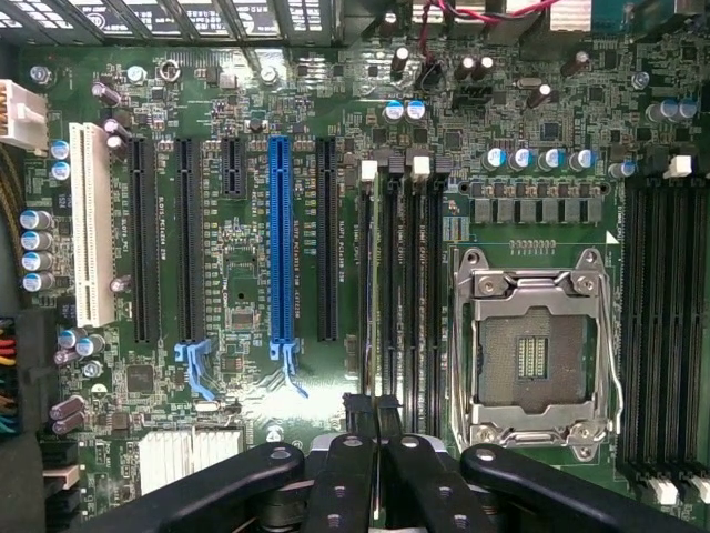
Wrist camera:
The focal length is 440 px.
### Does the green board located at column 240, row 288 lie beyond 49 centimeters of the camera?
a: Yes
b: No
b

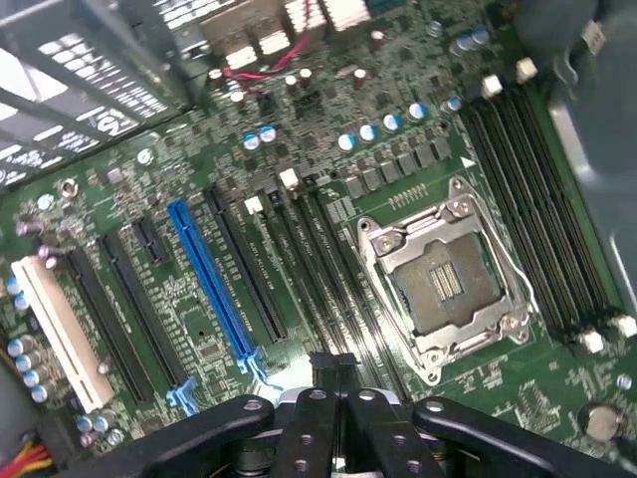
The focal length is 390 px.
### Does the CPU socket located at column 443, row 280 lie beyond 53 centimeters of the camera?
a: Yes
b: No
b

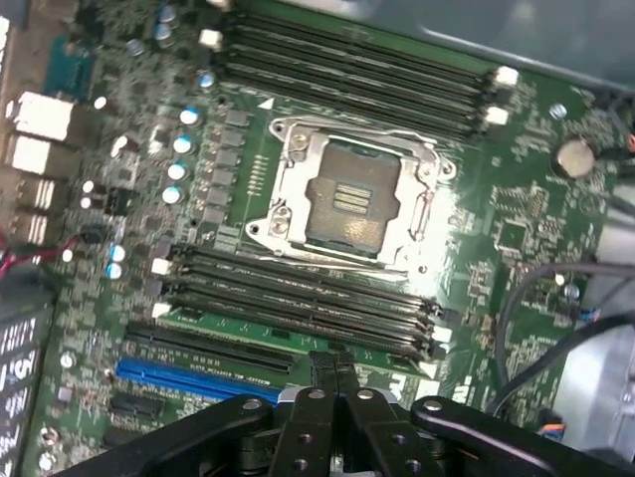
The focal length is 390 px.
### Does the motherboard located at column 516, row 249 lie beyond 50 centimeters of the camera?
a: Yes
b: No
b

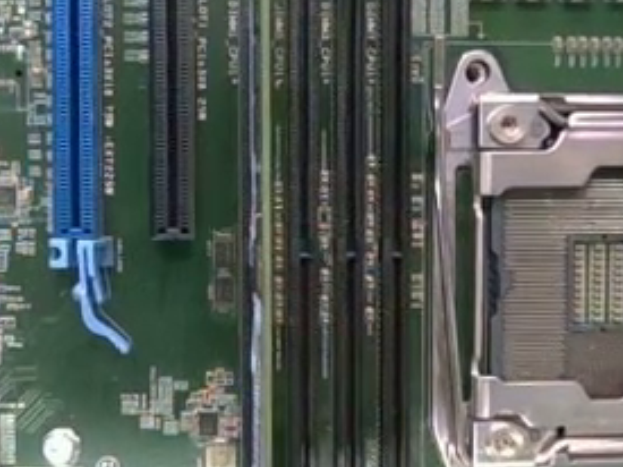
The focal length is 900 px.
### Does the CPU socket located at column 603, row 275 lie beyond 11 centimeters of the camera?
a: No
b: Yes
b

